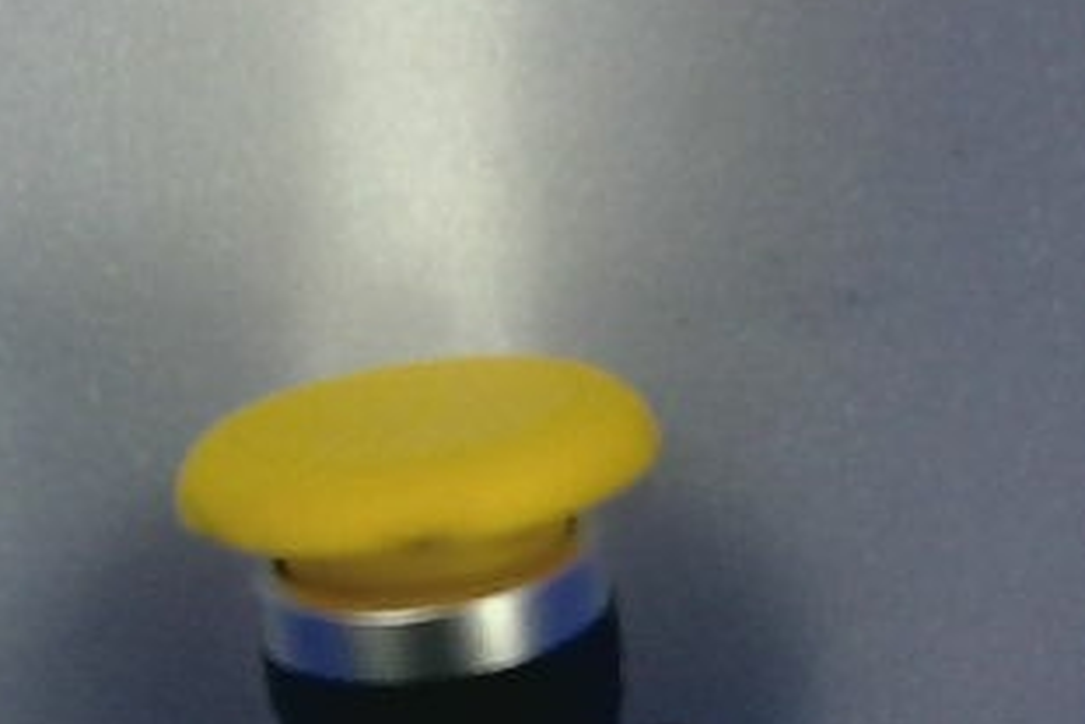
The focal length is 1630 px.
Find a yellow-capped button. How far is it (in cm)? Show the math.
Position in the image: (435, 477)
Endpoints: (182, 514), (657, 446)
Span in pixels = sqrt((657 - 182)**2 + (514 - 446)**2) = 480 px
Actual span ~ 4.1 cm
Depth = focal length * actual span / span in pixels = 1630 * 4.1 / 480 = 13.9 cm
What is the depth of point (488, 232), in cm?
15.5
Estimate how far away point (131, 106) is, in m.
0.152
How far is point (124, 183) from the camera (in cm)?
15.3
